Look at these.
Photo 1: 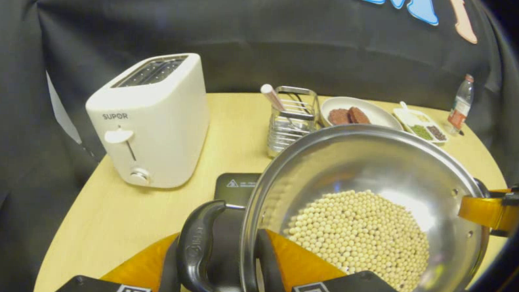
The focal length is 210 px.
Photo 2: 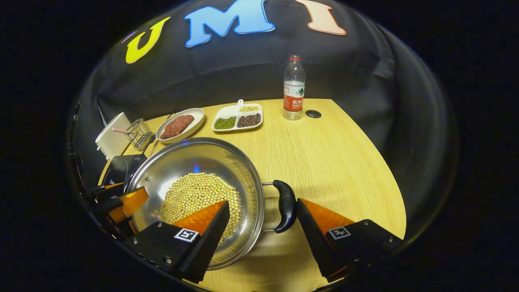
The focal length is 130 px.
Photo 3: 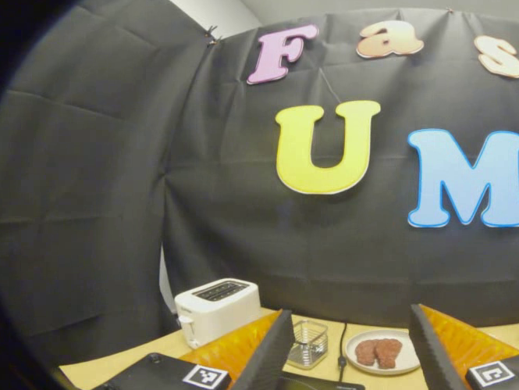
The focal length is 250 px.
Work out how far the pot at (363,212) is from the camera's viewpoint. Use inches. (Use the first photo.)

The distance between the lens and the pot at (363,212) is 8.5 in.

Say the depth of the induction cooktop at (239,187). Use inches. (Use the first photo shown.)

The camera sees the induction cooktop at (239,187) at a depth of 10.0 in.

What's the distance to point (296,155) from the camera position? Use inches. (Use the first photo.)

The z-distance from the camera to point (296,155) is 7.8 in.

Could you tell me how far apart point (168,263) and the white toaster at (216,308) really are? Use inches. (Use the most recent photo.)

The distance from point (168,263) to the white toaster at (216,308) is 23.2 in.

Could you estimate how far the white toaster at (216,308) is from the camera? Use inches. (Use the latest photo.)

As far as I can tell, the white toaster at (216,308) is 20.2 in from the camera.

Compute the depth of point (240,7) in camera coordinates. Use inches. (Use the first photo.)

The range from the camera to point (240,7) is 15.8 in.

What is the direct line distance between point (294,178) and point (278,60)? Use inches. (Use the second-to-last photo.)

The straight-line distance between point (294,178) and point (278,60) is 17.3 in.

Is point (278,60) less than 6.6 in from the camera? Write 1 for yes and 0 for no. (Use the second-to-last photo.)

0

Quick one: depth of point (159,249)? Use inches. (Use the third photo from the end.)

The distance between the lens and point (159,249) is 4.2 in.

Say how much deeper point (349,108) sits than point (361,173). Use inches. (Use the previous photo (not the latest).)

The front-to-back separation from point (361,173) back to point (349,108) is 9.9 in.

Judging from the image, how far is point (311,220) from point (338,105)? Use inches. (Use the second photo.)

Point (338,105) lies at a distance from point (311,220) of about 20.1 in.

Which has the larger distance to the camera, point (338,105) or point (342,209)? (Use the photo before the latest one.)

Ranking point (338,105) and point (342,209) by depth, the farther comes out as point (338,105).

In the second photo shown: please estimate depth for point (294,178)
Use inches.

The camera is separated from point (294,178) by 9.4 in.

